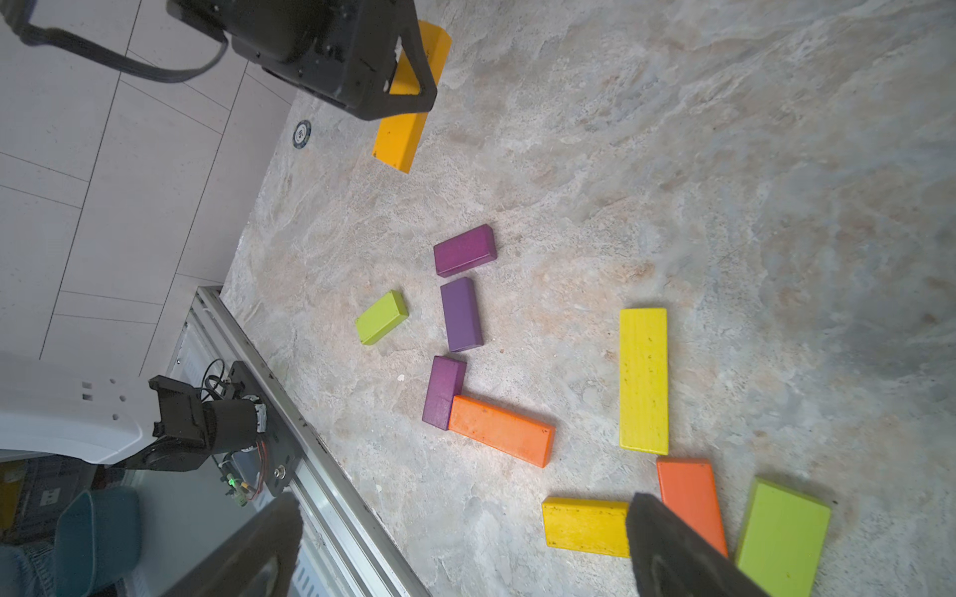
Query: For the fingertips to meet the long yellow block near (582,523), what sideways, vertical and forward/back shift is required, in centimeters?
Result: 8.4cm to the right, 14.2cm down, 9.1cm forward
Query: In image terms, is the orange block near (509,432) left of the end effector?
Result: no
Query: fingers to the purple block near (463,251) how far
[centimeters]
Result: 24.9cm
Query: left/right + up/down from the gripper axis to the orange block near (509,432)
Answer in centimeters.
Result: 3.6cm to the right, 11.4cm down
